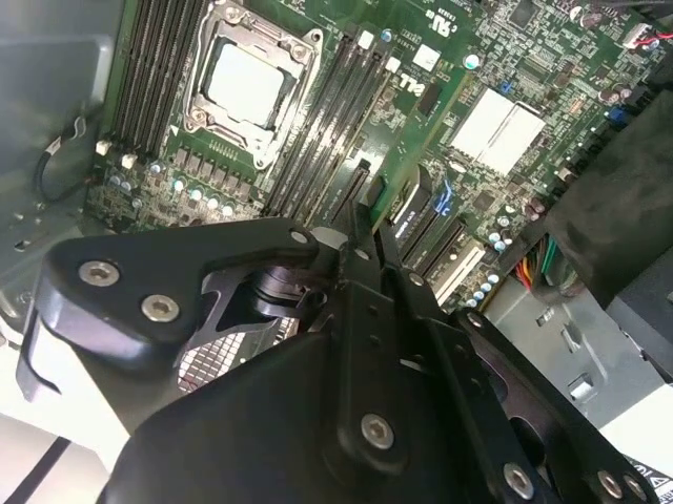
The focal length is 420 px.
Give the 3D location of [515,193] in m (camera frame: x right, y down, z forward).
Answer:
(0.127, -0.039, 0.292)

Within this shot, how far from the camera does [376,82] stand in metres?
0.27

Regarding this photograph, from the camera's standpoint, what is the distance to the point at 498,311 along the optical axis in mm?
318

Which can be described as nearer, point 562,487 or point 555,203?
point 562,487

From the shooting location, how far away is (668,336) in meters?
0.17

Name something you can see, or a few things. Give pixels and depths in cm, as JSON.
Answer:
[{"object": "socket", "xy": [244, 83], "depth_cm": 27.2}]

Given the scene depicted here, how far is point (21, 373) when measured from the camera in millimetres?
81

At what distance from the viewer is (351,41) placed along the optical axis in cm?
25.3

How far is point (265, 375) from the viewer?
0.246 ft

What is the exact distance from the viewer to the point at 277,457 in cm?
6.2

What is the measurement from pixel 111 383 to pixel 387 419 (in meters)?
0.05

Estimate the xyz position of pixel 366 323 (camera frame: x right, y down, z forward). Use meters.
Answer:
(0.007, 0.016, 0.090)

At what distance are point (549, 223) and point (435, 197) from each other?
76 mm

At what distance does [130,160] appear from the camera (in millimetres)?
299

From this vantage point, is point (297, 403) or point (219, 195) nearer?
point (297, 403)

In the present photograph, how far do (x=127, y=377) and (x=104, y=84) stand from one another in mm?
289

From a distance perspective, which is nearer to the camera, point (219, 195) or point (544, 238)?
point (544, 238)

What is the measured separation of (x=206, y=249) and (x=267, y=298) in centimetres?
2.7
